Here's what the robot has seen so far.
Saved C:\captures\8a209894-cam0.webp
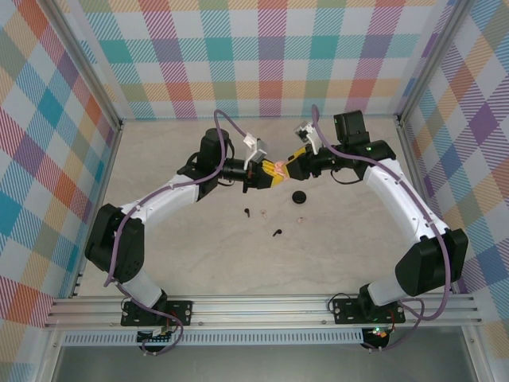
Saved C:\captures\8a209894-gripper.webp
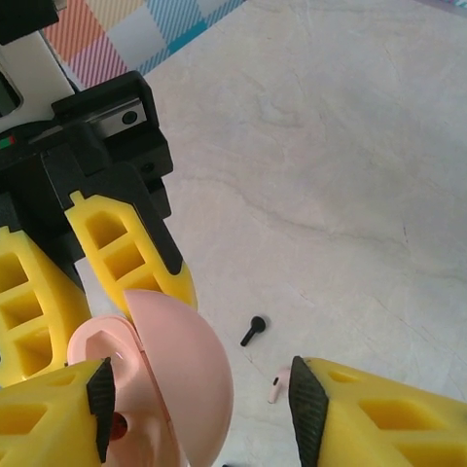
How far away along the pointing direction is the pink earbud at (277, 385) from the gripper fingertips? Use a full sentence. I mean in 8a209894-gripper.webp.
In the gripper's forward direction, the gap from the tips to the pink earbud at (277, 385) measures 0.179 m.
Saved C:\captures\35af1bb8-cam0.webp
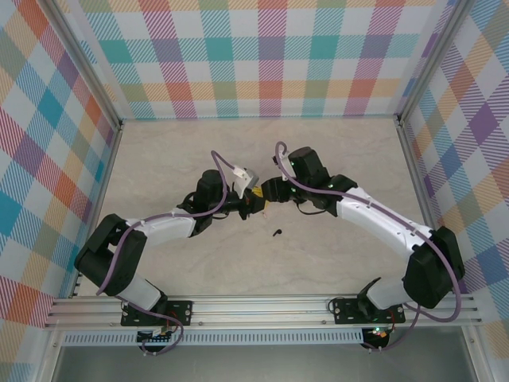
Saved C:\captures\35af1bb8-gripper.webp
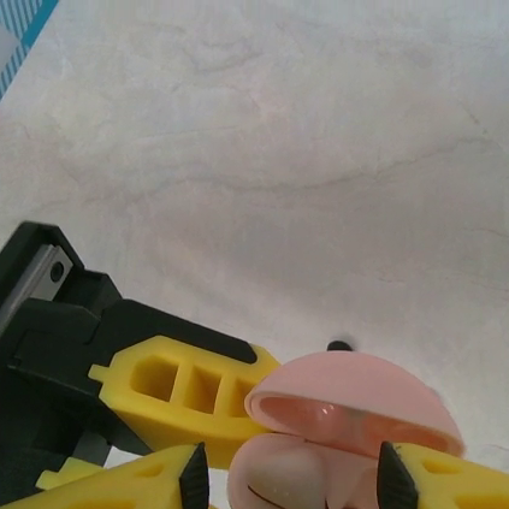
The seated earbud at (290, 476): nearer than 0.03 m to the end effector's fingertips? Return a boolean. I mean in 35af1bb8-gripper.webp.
True
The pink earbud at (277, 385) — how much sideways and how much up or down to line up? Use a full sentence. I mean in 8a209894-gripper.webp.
In the wrist camera view, aligning the jaws with the pink earbud at (277, 385) takes a move of 0.072 m to the right and 0.200 m down.
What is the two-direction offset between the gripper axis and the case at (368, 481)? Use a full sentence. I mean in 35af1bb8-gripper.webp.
The in-plane displacement between the gripper axis and the case at (368, 481) amounts to 0.017 m to the right and 0.010 m down.
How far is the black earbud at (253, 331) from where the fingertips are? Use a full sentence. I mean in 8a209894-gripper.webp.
The black earbud at (253, 331) sits 0.288 m from the gripper's fingertips.
